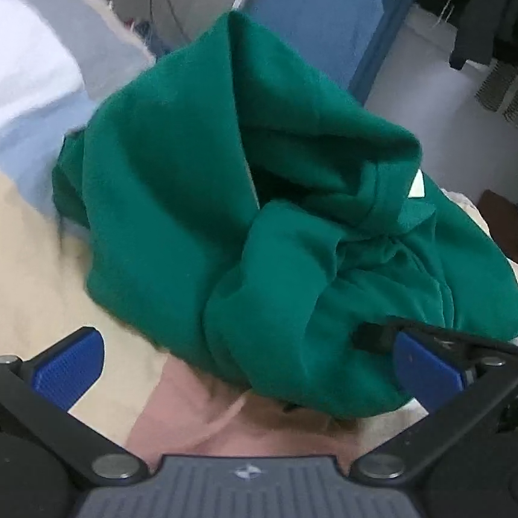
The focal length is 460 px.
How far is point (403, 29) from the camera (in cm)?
208.9
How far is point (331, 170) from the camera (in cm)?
36.5
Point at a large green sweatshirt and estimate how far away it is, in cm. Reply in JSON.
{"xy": [242, 201], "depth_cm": 35.3}
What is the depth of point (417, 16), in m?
2.015
